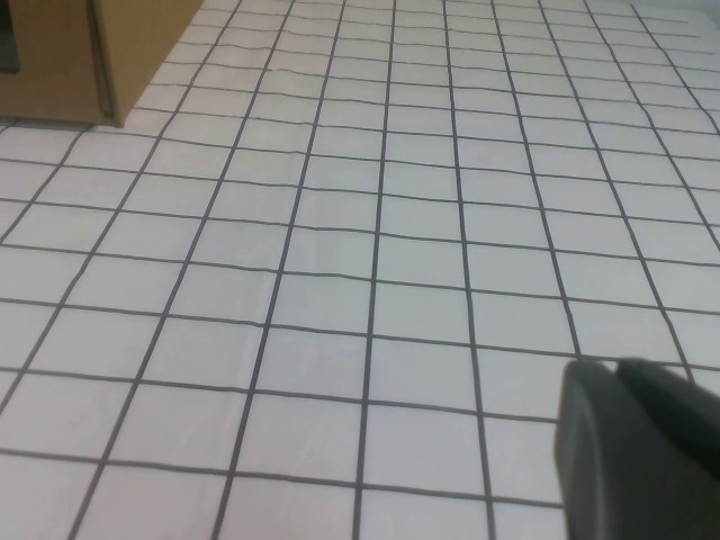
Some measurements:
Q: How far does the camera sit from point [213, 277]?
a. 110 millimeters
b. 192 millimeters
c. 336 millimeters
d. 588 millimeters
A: c.
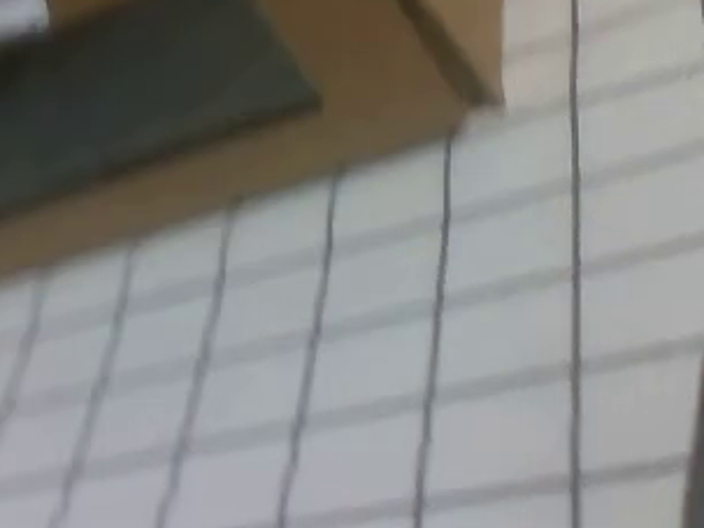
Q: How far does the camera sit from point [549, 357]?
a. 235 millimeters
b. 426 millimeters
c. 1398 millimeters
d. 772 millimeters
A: b.
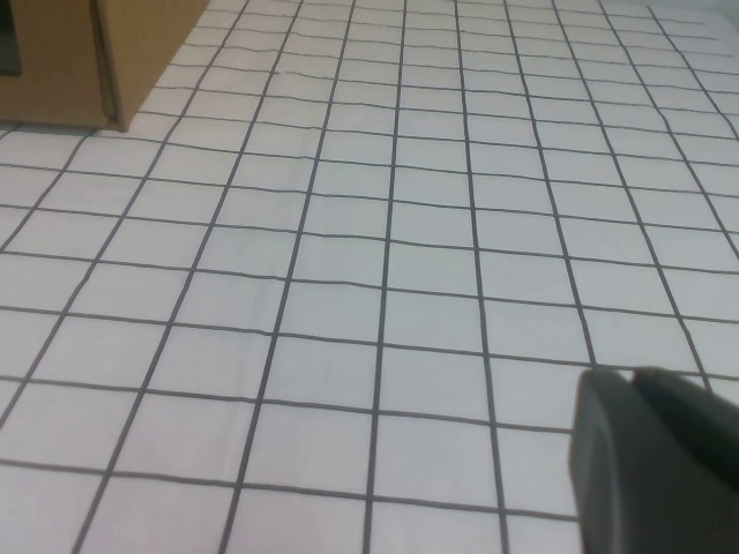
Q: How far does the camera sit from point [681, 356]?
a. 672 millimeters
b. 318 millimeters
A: b.
